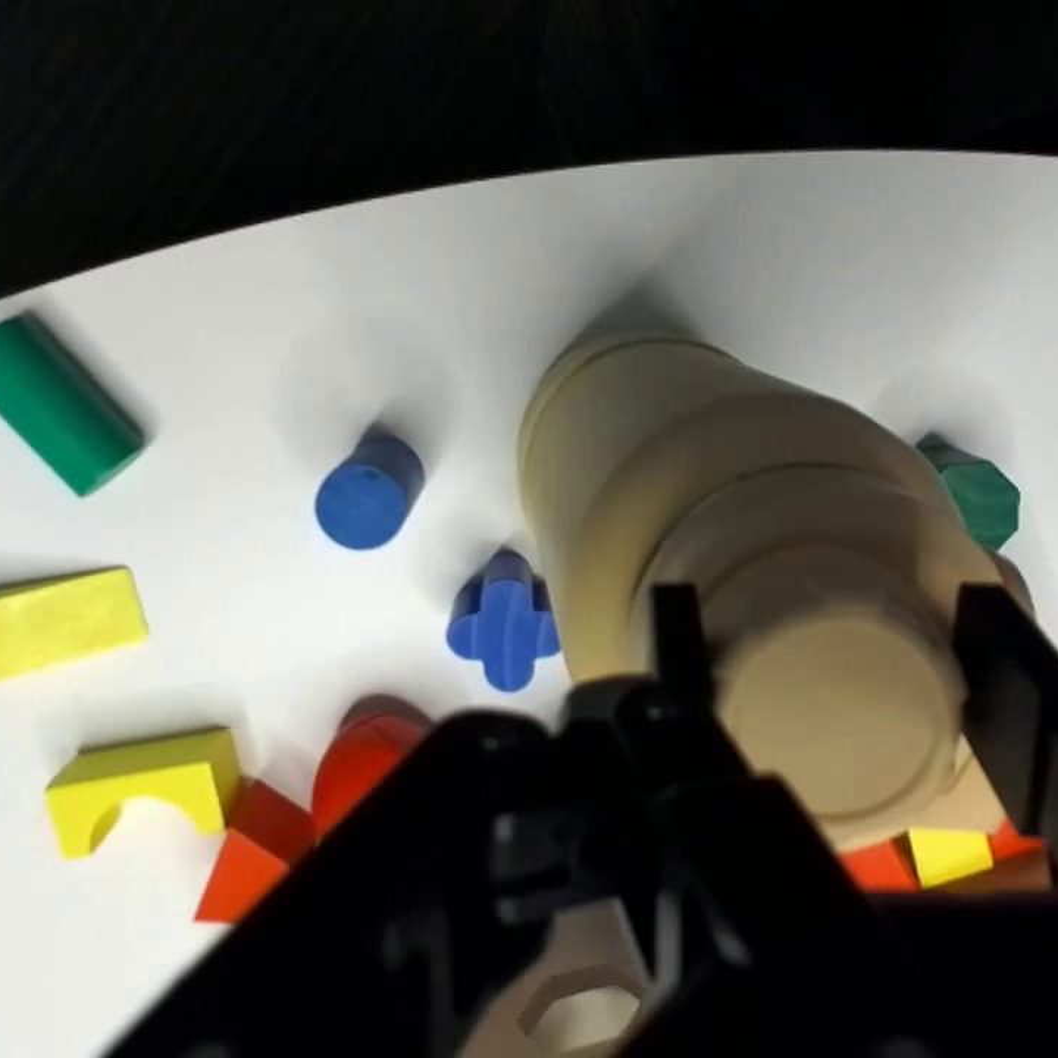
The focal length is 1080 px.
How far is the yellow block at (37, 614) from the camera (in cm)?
39.9
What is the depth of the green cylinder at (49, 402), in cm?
36.8
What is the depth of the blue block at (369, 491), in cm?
34.4
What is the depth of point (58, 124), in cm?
108.7
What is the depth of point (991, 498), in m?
0.394
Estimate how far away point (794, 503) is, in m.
0.175
